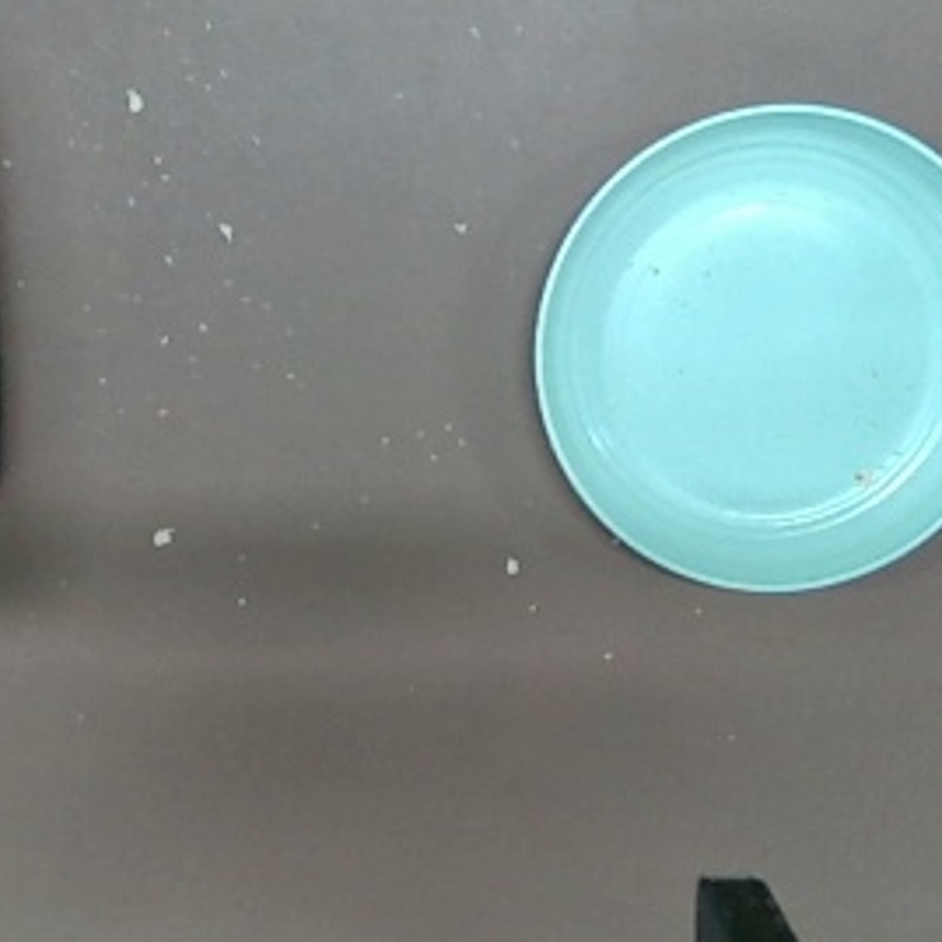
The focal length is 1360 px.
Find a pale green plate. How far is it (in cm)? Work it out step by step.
Position in the image: (782, 323)
Endpoints: (780, 106), (780, 590)
Size in pixels = 590 − 106 = 484 px
Real size ≈ 20.0 cm
Distance = focal length × real size / size in pixels = 1360 × 20.0 / 484 = 56.2 cm
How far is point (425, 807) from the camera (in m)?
0.602
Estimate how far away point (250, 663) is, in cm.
59.5
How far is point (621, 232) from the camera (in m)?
0.557
